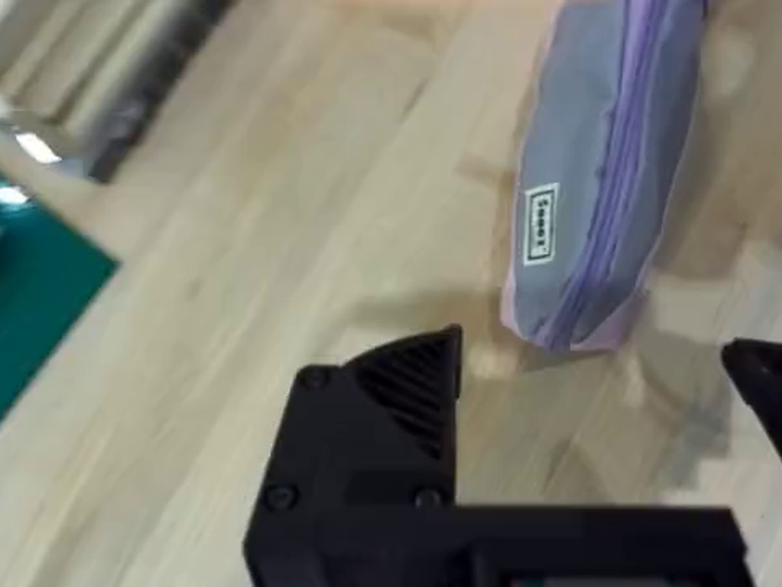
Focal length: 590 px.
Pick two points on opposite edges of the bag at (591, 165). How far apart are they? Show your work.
Physical size ≈ 7.7 cm
Opposite edges: (523, 149), (670, 185)
Size in the image = √((670 − 523)² + (185 − 149)²) = 151 px
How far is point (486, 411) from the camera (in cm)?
33.9
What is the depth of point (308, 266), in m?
0.356
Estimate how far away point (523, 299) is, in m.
0.296
